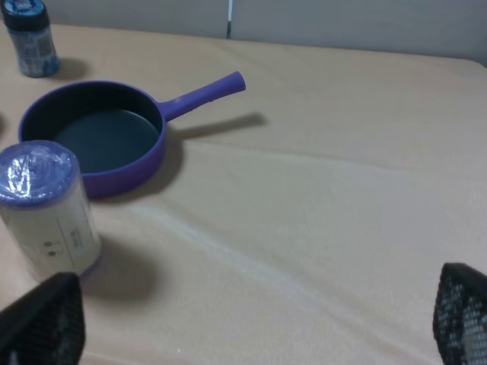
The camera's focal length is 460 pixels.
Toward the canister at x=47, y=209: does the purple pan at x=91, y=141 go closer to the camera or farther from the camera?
closer
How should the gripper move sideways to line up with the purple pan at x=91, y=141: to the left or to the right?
left
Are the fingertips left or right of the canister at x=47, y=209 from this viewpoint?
right
